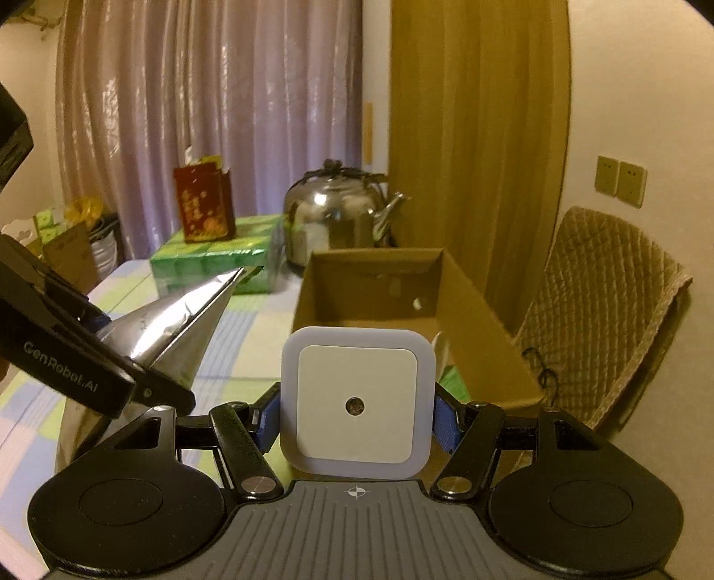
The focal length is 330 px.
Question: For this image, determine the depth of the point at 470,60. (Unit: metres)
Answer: 0.586 m

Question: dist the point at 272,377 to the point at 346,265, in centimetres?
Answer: 19.8 cm

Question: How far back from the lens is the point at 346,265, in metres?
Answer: 0.506 m

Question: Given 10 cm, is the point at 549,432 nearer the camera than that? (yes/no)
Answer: yes

